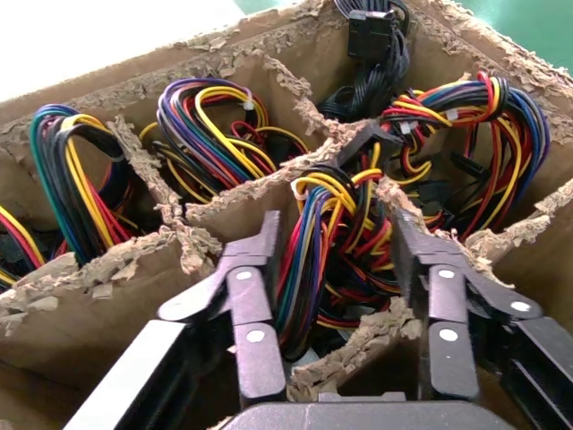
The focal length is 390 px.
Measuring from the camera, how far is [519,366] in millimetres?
83

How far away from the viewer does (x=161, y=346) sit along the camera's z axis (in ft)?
0.266

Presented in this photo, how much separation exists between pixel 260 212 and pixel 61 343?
10.2 centimetres

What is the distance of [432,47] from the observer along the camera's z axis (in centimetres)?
23.6

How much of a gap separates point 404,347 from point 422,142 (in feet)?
0.335

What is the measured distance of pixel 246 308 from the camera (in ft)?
0.299

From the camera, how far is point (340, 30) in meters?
0.242

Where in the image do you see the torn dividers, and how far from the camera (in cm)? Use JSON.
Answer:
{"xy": [151, 246], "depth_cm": 16.3}

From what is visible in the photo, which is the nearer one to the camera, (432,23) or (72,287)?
(72,287)

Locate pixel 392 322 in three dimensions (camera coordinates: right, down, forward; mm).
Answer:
(42, 42, 149)

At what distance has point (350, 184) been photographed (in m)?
0.163

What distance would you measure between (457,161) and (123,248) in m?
0.178

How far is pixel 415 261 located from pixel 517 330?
0.034 m

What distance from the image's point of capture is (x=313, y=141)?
0.696 feet

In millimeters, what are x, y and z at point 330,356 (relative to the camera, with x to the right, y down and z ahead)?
(16, 51, 140)

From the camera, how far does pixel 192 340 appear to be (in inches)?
3.53

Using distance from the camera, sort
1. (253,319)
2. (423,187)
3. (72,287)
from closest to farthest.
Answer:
(253,319) < (72,287) < (423,187)

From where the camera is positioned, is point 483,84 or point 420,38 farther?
point 420,38
